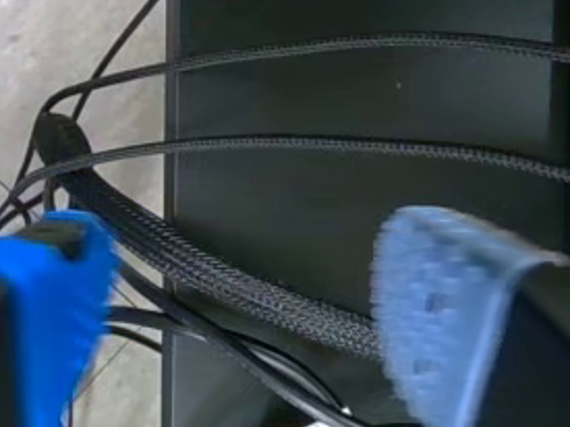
lens-to-pixel (185, 224) distance - 30.1 cm
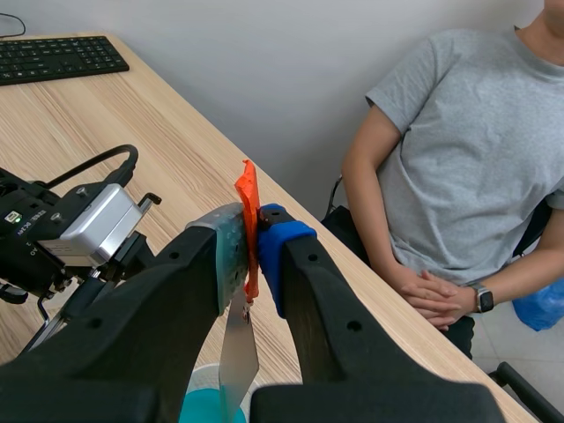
lens-to-pixel (364, 224) distance - 76.6 cm
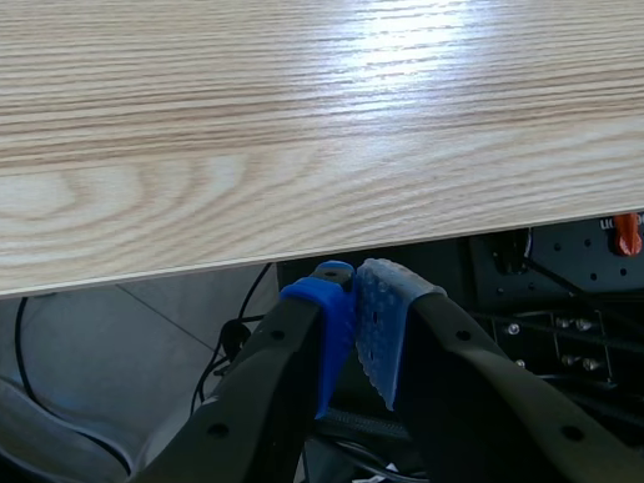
lens-to-table near (290, 102) distance - 16.4 cm
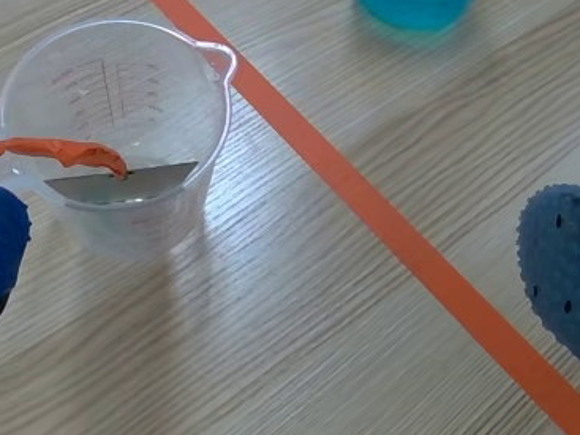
lens-to-pixel (424, 285) distance - 32.3 cm
